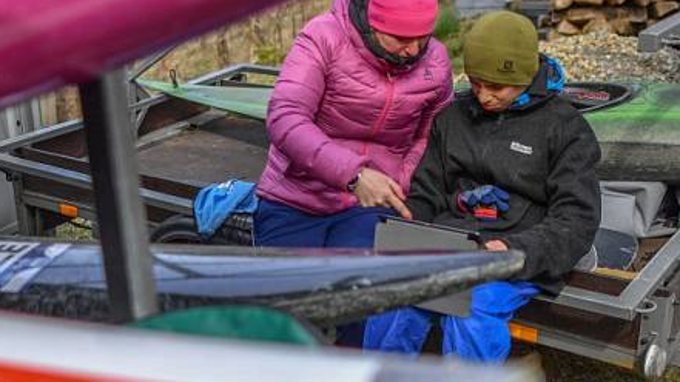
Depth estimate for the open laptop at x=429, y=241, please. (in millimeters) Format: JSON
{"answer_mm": 2850}
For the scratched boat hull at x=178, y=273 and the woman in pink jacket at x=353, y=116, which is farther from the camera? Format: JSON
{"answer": "woman in pink jacket"}
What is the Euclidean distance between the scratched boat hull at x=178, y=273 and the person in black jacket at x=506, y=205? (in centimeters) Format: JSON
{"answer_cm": 100.5}
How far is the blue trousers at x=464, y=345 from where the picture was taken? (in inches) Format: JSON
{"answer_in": 111.5}
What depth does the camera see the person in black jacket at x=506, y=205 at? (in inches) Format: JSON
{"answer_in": 119.9}
